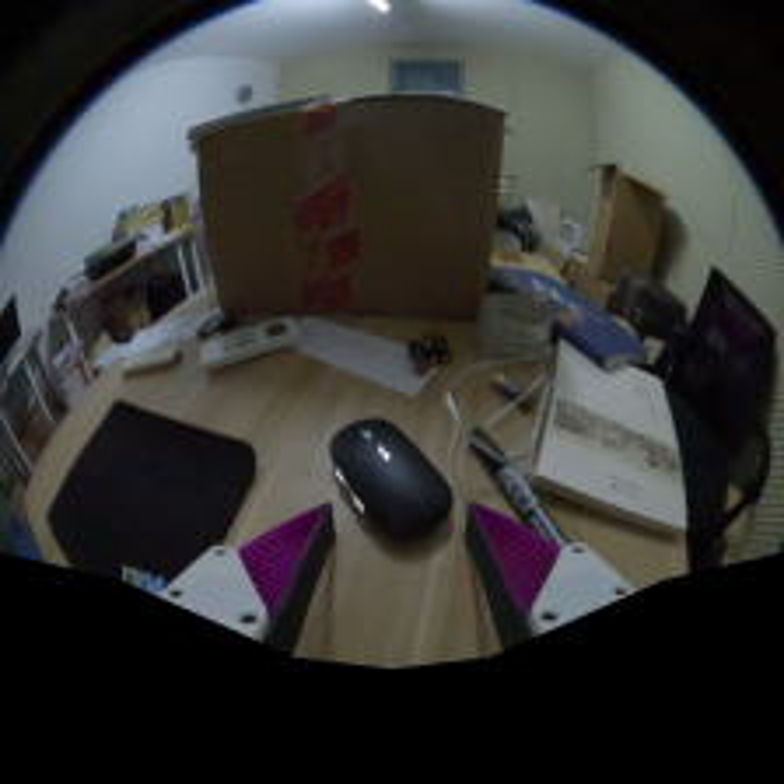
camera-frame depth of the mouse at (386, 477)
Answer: 18.6 centimetres
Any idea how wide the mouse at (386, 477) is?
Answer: 5.6 centimetres
